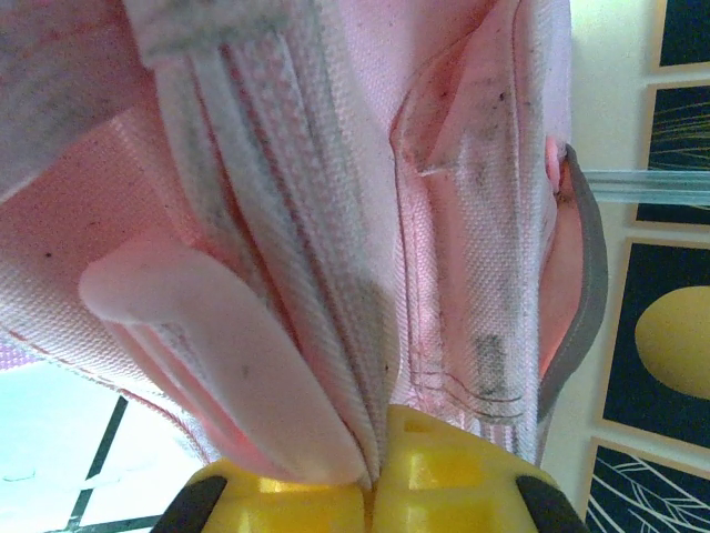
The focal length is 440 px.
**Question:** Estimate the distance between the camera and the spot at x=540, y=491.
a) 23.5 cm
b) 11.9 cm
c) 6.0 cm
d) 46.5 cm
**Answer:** c

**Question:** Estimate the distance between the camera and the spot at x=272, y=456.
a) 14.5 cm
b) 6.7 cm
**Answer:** b

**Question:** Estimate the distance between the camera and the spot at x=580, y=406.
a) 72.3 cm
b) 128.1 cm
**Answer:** a

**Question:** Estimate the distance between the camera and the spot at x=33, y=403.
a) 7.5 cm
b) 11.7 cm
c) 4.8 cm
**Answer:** b

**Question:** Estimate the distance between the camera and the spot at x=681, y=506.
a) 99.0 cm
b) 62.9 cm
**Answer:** b

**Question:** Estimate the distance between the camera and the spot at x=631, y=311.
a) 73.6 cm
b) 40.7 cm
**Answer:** a

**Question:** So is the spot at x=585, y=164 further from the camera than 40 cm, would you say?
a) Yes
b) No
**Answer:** a

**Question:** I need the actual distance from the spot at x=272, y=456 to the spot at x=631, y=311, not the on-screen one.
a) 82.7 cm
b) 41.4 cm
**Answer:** a

